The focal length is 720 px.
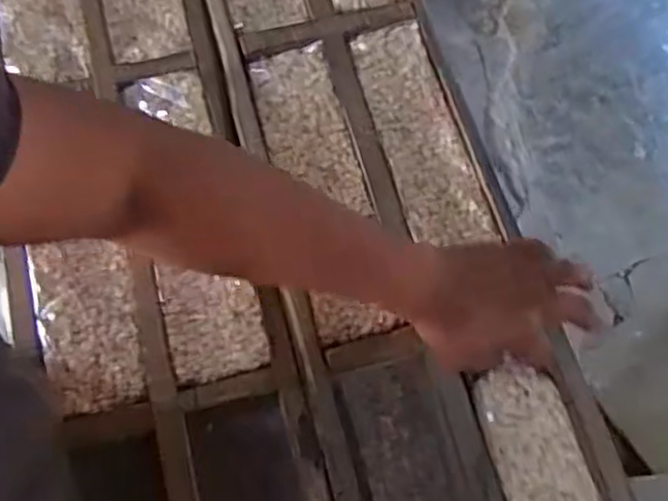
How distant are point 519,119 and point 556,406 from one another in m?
1.285

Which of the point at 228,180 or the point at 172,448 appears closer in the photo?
the point at 228,180

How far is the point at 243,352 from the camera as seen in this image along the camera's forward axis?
0.613 metres

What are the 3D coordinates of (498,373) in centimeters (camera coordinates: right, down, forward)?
(13.5, 10.0, 60.7)

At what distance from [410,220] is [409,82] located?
14.7 cm

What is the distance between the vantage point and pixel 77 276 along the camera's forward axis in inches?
24.96

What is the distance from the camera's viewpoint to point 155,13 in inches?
28.55

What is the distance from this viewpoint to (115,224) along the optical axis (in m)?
0.429

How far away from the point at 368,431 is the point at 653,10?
1.662 metres

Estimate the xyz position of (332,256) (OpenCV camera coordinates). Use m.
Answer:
(-0.001, 0.003, 0.474)

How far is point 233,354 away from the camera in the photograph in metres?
0.613

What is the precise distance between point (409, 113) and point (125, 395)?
364mm

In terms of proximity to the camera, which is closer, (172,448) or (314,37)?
(172,448)

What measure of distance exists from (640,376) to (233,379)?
46.38 inches

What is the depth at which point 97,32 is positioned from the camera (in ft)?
2.363

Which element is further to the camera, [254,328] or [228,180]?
[254,328]

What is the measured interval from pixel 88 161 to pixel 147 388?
262mm

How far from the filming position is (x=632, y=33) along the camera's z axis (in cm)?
183.9

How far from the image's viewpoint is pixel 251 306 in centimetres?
62.4

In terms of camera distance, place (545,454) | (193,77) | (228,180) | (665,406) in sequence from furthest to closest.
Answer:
(665,406) > (193,77) > (545,454) > (228,180)

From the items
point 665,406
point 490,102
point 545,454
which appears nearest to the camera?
point 545,454

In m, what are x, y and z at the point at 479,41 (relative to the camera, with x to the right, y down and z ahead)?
(0.378, -0.542, 1.826)

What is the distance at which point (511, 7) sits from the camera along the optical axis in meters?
1.877
